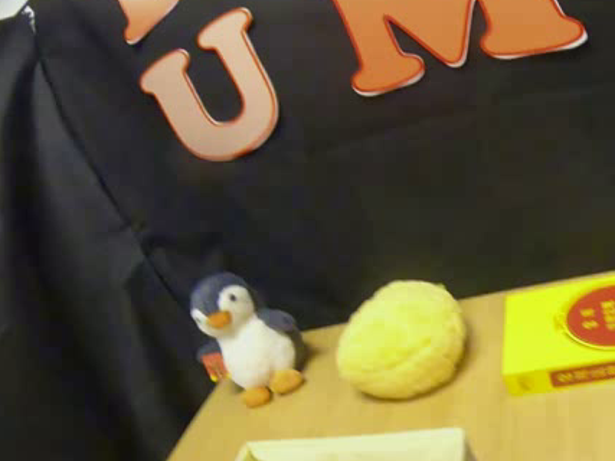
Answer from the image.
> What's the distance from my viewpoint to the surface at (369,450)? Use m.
0.282 meters.
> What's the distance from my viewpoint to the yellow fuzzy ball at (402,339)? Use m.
0.514 meters.
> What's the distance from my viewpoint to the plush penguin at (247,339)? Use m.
0.705 meters.
